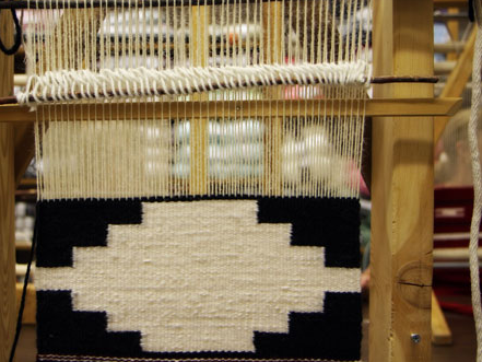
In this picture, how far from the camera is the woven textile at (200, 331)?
Depth: 70.9 cm.
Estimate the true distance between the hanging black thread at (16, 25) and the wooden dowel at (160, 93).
I'd say 17.6 cm.
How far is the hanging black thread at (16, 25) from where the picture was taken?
71.8 cm or so.
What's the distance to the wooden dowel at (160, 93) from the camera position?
That's 67.4 cm.
